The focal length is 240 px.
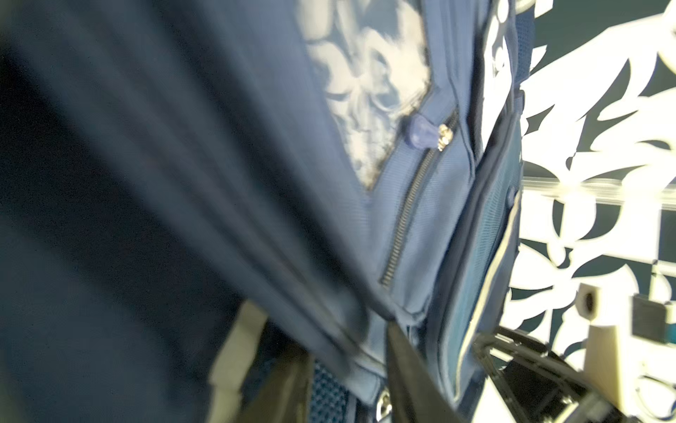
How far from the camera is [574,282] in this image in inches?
24.45

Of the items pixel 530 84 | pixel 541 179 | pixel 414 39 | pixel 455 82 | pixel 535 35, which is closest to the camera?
pixel 414 39

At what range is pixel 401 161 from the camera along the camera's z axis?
4.00 inches

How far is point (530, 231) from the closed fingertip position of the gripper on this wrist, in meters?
0.832

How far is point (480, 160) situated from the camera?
0.527 feet

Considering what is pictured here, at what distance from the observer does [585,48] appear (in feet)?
1.157

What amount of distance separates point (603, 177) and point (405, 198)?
818 mm

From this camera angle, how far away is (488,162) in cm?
16.4

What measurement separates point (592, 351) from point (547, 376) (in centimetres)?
3.9

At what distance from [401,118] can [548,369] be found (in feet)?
0.757

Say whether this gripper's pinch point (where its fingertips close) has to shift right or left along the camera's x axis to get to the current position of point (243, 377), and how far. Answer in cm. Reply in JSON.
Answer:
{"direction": "left", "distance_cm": 3.3}

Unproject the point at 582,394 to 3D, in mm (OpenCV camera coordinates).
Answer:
(176, 133, 176)

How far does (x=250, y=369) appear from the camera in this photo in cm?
7.8

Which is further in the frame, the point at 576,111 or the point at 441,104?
the point at 576,111

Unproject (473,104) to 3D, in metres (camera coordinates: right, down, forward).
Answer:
(0.079, -0.057, 0.147)

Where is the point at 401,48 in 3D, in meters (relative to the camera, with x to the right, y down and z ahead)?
(0.022, -0.057, 0.094)

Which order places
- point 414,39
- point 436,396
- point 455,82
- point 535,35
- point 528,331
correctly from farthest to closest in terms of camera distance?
point 528,331 → point 535,35 → point 455,82 → point 414,39 → point 436,396

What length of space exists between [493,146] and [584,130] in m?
0.520

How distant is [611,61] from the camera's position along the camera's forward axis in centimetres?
35.8

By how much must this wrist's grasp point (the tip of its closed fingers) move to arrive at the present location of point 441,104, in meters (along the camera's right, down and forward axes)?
(0.049, -0.097, 0.024)

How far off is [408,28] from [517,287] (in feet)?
2.674

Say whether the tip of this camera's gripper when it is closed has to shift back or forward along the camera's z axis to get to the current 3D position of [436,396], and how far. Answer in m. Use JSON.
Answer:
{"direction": "back", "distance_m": 0.030}

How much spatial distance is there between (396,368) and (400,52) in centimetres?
10.8

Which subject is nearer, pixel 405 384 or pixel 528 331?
pixel 405 384

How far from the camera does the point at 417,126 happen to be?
102mm

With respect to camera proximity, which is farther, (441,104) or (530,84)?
(530,84)

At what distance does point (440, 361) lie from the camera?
15.0 centimetres
